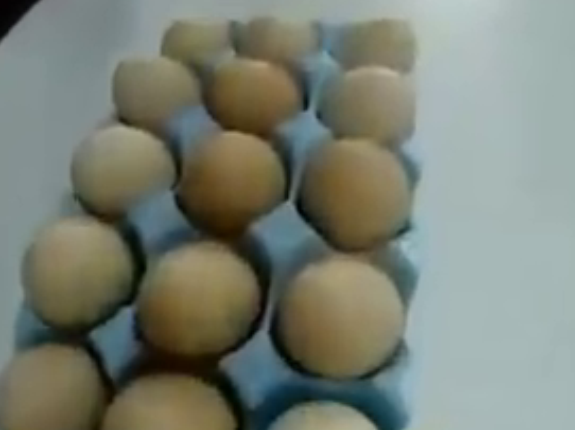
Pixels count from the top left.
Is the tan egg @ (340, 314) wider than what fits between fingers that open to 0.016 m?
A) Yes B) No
A) Yes

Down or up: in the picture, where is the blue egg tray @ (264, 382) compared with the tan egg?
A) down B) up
A) down

